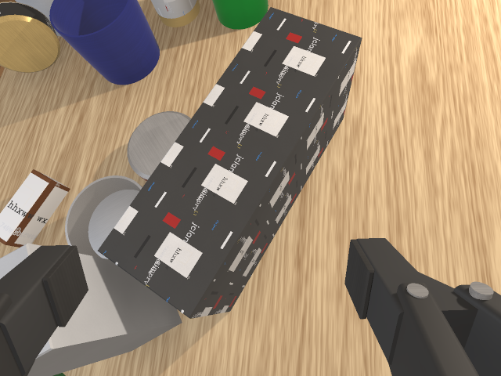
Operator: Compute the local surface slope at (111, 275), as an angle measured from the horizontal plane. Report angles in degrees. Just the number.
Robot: 90
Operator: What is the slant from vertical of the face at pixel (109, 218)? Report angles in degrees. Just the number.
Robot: 90
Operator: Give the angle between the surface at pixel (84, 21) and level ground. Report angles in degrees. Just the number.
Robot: 86
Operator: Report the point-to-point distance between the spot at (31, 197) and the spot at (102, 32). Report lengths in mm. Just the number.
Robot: 195
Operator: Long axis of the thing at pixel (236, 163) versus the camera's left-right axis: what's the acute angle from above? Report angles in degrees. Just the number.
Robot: 58
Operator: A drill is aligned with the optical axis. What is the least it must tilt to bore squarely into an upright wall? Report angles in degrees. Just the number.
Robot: 69
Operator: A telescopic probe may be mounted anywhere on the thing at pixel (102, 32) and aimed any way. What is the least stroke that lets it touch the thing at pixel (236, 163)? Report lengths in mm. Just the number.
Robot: 165
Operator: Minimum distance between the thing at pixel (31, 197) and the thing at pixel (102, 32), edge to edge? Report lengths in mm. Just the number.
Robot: 144
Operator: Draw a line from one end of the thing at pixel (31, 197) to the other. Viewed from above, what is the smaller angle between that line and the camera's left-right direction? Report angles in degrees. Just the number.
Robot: 61
